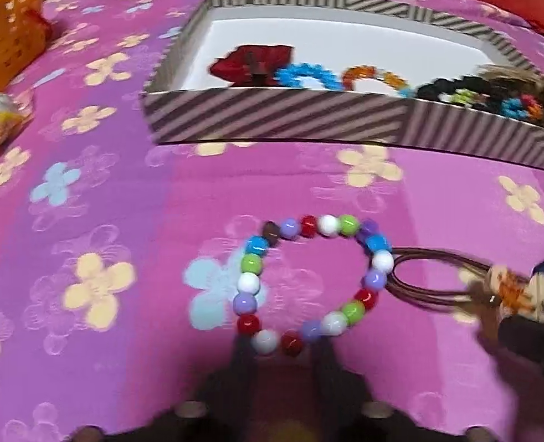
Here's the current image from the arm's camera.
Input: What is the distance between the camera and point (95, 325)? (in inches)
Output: 5.1 inches
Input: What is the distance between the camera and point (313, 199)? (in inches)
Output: 6.8 inches
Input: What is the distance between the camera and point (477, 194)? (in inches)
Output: 7.0 inches
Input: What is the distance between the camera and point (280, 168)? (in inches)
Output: 7.3 inches
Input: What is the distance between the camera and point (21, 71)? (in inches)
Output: 12.9 inches
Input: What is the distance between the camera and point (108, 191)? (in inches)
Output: 7.0 inches
